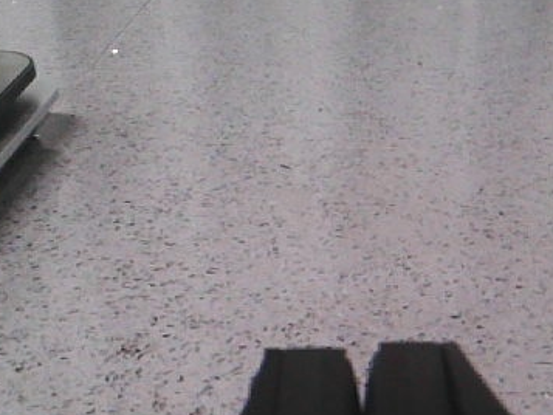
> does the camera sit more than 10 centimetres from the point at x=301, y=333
yes
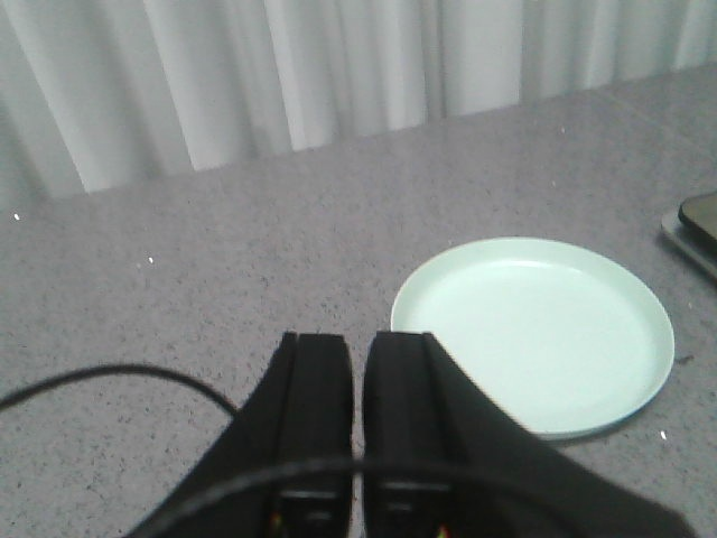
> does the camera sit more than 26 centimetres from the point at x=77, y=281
yes
